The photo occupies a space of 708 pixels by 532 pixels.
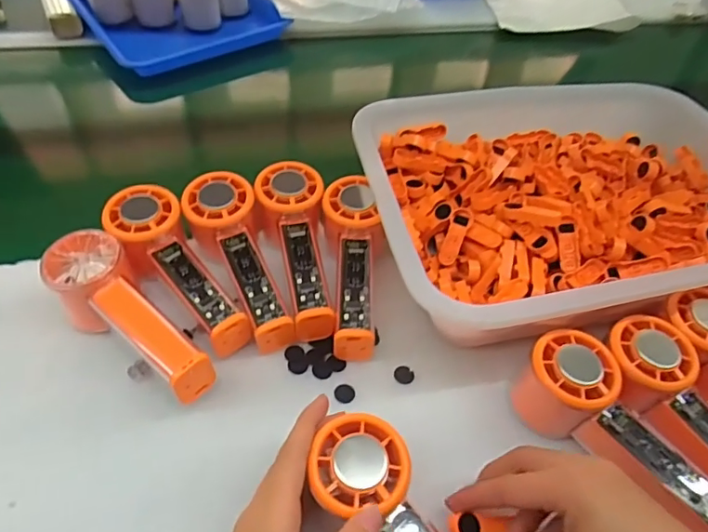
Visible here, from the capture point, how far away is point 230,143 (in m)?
2.83

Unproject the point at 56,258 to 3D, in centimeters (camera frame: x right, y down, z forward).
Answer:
(-21.5, -0.6, 37.5)

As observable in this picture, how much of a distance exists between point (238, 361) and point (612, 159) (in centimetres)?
37.9

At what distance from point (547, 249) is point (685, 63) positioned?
0.72 metres

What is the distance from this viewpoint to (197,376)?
1.128ft

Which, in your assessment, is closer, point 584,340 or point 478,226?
point 584,340

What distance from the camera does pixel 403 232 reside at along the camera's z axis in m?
0.37

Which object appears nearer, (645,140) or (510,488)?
(510,488)

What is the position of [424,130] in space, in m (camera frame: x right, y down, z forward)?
(0.068, -0.131, 0.501)

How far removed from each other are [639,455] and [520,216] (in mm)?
196

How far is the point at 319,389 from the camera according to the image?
38.3cm

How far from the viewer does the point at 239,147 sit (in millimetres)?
2856

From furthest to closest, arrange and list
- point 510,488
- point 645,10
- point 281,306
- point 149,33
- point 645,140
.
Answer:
point 645,10 > point 149,33 > point 645,140 > point 281,306 > point 510,488

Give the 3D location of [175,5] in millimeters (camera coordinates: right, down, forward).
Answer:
(-252, -367, 731)

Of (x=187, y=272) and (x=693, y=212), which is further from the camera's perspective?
(x=693, y=212)

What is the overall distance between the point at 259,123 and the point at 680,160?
256.9 cm

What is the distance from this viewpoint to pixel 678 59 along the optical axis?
0.90m

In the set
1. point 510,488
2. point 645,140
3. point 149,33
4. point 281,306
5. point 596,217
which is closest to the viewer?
point 510,488

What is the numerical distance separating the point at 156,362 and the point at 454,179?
11.74 inches

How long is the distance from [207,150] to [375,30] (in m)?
2.19

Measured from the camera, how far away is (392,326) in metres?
0.42

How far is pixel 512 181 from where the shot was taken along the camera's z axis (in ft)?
1.53

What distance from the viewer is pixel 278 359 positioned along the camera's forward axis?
1.297ft
